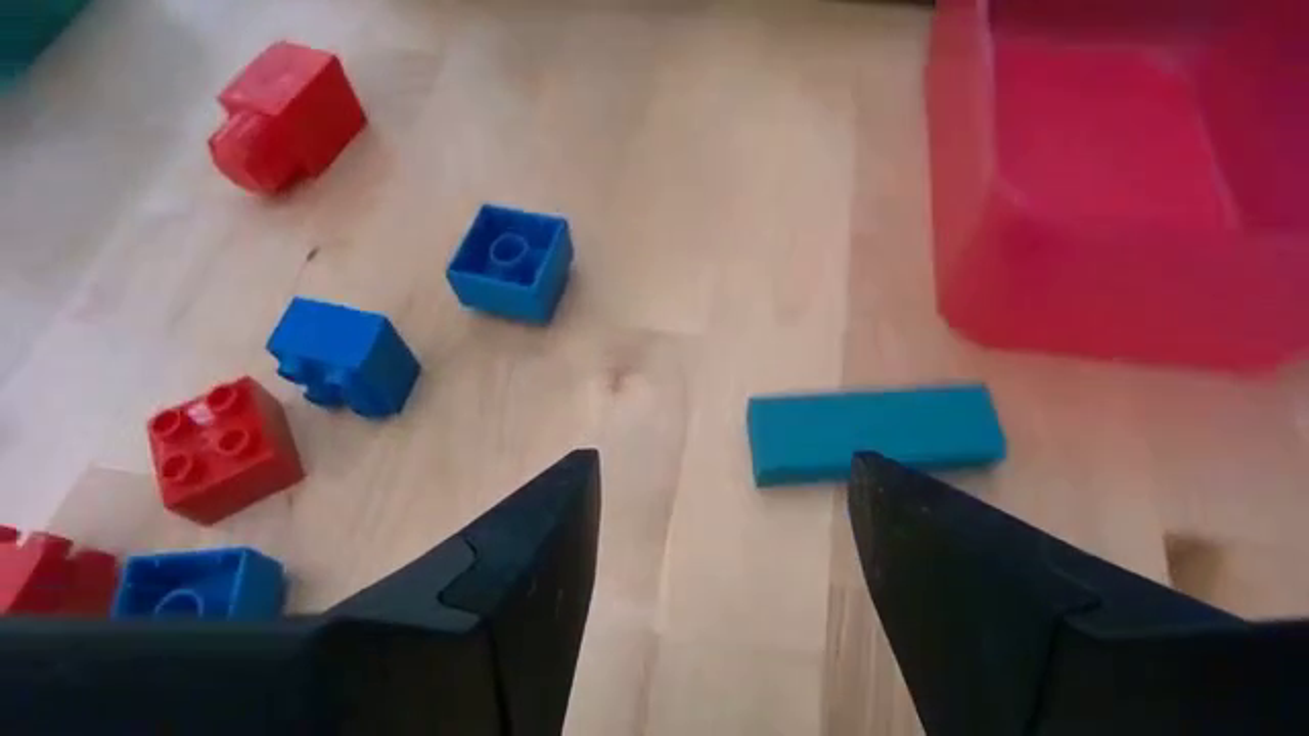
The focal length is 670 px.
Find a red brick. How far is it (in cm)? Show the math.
Position in the image: (287, 117)
Edges: (224, 173), (342, 66)
Size in pixels = √((342 - 224)² + (173 - 66)²) = 159 px
Actual size ≈ 6.2 cm
Depth = focal length × actual size / size in pixels = 670 × 6.2 / 159 = 26.1 cm
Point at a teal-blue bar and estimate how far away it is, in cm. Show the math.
Position in the image: (876, 434)
Edges: (749, 442), (1000, 428)
Size in pixels = √((1000 - 749)² + (442 - 428)²) = 251 px
Actual size ≈ 7.3 cm
Depth = focal length × actual size / size in pixels = 670 × 7.3 / 251 = 19.5 cm
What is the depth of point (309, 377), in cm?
19.7
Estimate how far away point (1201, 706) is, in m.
0.044
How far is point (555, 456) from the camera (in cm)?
20.7
